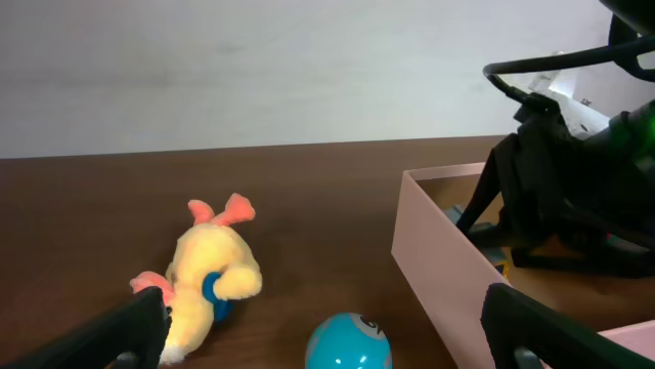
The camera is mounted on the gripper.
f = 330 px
Of the plush at (212, 277) and the blue ball at (349, 343), the one with less distance to the fingertips is the blue ball.
